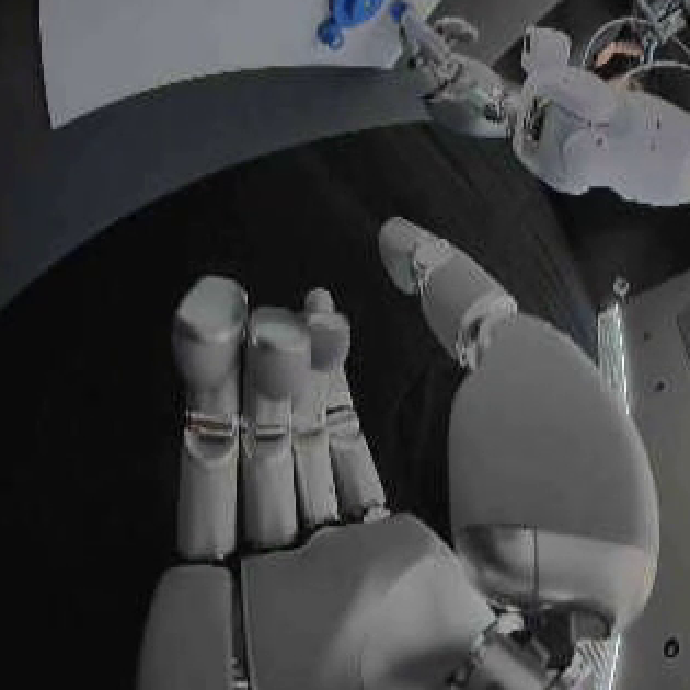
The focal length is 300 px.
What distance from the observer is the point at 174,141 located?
0.221 metres

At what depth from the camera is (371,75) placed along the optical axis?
1.128 feet

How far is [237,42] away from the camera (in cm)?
17.8

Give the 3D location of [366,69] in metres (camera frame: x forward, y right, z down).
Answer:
(0.324, 0.019, -0.292)

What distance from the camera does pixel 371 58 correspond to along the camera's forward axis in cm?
30.2

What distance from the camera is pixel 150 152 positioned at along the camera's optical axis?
0.683 ft

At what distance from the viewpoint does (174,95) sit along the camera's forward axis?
181mm

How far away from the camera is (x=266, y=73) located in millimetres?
230

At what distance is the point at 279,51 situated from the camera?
0.213m

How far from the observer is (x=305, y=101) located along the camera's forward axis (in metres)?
0.313

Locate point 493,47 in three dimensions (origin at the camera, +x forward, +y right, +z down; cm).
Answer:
(46.2, 30.3, -52.9)
